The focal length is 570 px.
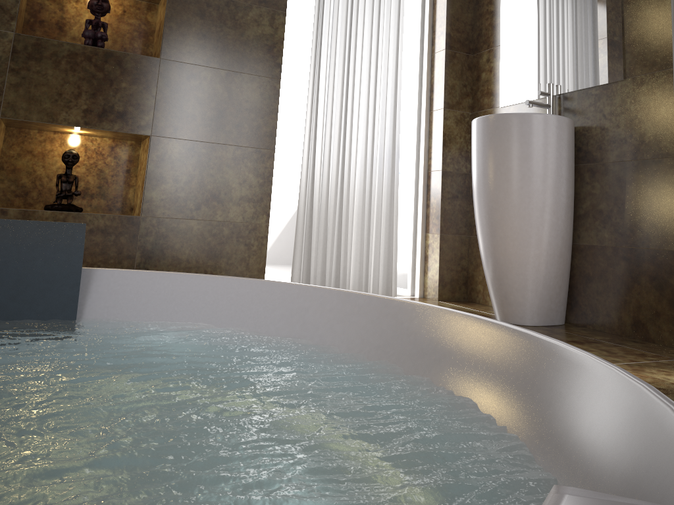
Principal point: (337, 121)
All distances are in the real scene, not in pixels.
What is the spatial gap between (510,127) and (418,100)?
1.02 metres

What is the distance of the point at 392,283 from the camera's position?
9.71 ft

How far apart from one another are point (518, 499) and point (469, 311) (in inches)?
86.8

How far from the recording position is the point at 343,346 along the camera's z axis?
1.34 meters

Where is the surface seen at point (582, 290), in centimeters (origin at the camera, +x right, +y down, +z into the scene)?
(108, 75, 251)

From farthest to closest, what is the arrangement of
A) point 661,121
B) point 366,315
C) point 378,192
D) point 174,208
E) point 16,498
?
point 378,192
point 174,208
point 661,121
point 366,315
point 16,498

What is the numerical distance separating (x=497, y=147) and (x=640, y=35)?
2.50 ft

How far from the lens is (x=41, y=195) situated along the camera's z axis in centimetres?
256

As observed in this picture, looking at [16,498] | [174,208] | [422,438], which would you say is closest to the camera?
[16,498]

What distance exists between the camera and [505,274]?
7.99 ft

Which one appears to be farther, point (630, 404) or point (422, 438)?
point (422, 438)

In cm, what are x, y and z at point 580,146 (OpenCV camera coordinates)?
(112, 12, 262)

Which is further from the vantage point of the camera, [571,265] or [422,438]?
[571,265]

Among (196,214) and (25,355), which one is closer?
(25,355)

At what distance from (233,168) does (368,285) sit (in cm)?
91

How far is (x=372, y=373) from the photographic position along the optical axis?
3.70ft

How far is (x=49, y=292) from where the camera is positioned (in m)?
1.50

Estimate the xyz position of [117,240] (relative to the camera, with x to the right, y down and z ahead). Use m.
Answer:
(-0.93, 0.50, 2.42)

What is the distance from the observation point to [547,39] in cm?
288

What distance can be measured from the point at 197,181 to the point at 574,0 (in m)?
1.99

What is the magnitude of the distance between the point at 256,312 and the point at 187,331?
7.6 inches

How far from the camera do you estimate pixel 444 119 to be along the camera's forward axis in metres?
3.27

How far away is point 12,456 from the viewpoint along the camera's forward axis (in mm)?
666
